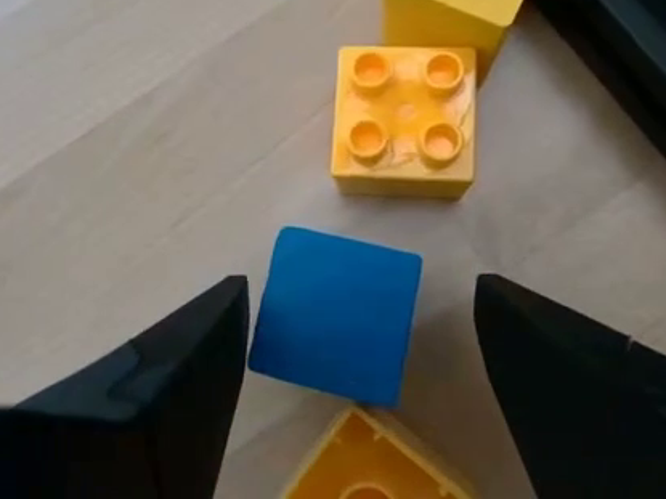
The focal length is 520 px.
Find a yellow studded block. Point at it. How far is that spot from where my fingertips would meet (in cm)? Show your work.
Where the fingertips would meet: pixel (376, 300), depth ≈ 10.9 cm
Yellow studded block: pixel (405, 95), depth ≈ 12.1 cm
Forward = object depth − fingertip depth = 12.1 − 10.9 = 1.2 cm
Right of the fingertips ≈ 0.8 cm
Down from the fingertips ≈ -4.5 cm
Distance = √(forward² + right² + down²) = √(1.2² + 0.8² + (-4.5)²) = 4.7 cm
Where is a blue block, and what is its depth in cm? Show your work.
Location: (344, 281)
Edge pixels: (321, 390), (354, 241)
Span in the image = √((354 − 321)² + (390 − 241)²) = 153 px
Physical span ≈ 3.0 cm
Distance from the camera = focal length × physical span / span in the image = 520 × 3.0 / 153 = 10.2 cm
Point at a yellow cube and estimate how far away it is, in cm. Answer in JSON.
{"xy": [365, 464], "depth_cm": 10.7}
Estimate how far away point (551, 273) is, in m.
0.13
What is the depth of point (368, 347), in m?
0.10
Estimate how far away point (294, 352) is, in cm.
10.3
